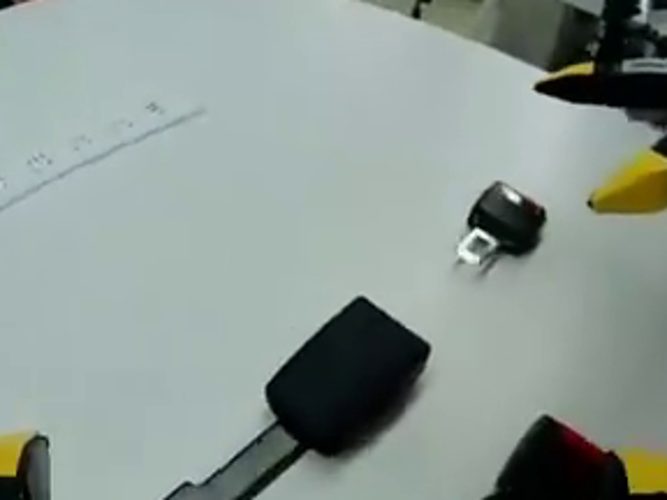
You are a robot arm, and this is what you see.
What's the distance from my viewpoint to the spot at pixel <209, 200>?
approx. 13.7 inches

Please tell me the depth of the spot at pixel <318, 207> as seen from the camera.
approx. 14.1 inches

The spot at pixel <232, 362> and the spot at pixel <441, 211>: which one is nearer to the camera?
the spot at pixel <232, 362>

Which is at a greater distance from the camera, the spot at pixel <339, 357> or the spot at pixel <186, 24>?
the spot at pixel <186, 24>

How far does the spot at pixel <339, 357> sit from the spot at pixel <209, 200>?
approx. 6.8 inches

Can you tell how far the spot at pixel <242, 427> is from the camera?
approx. 8.9 inches

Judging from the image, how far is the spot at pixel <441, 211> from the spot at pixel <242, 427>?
approx. 8.9 inches

